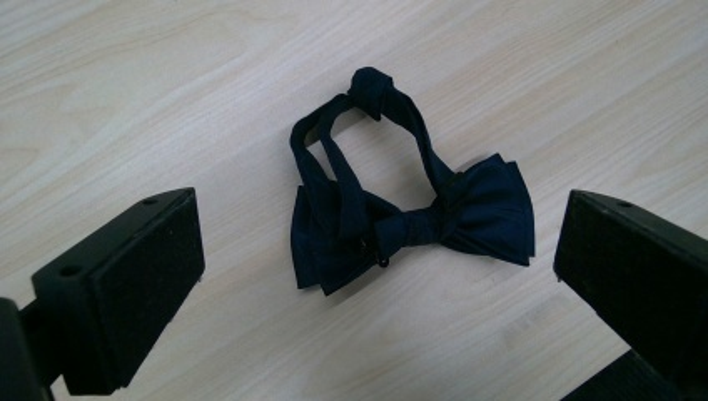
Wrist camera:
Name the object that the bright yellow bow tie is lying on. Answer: The bow tie is dark navy, not yellow; it's on a pale wood-grain surface.
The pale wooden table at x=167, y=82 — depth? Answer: 7.2 inches
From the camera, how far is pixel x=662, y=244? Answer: 2.6 inches
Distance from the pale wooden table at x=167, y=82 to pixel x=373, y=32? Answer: 4.3 inches
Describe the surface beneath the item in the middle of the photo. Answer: It is a light, smooth surface with a wood-grain pattern.
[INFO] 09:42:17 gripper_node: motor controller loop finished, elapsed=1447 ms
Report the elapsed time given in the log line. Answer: 1447 ms
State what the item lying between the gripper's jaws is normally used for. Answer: Wearing around the neck with formal clothes.
